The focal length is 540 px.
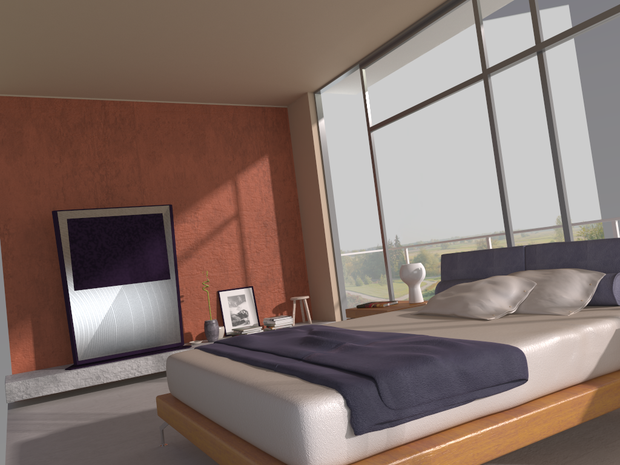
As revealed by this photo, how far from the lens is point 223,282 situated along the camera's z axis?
21.5 ft

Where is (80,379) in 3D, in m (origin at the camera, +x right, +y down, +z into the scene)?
(-2.20, 1.41, 5.16)

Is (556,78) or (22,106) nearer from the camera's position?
(22,106)

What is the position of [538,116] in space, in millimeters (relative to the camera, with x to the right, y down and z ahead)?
(9514, -4826, 22350)

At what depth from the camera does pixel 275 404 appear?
1.92 metres

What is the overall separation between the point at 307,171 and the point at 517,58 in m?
3.26

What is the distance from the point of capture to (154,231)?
5.82m

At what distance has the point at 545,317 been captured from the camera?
291 centimetres

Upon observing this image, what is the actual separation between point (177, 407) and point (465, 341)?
5.37ft

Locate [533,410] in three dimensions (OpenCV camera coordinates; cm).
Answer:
(92, 73, 221)

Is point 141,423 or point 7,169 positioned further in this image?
point 7,169

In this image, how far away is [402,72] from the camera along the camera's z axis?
2344 cm

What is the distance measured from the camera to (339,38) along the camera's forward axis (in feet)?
17.2

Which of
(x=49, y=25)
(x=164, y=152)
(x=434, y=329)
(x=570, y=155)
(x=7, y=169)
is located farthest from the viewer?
(x=570, y=155)

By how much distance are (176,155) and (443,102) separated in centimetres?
1876

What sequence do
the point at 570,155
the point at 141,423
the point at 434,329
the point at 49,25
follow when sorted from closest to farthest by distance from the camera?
the point at 434,329 < the point at 141,423 < the point at 49,25 < the point at 570,155

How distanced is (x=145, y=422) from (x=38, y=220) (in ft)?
9.23

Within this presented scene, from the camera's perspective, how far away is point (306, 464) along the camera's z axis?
1.78 meters

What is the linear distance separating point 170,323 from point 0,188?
2.22 meters

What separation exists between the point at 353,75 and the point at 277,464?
206 inches

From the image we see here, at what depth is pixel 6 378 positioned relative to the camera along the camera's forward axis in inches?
204

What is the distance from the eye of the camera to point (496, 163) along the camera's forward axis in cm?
440

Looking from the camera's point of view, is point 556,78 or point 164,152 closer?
point 164,152
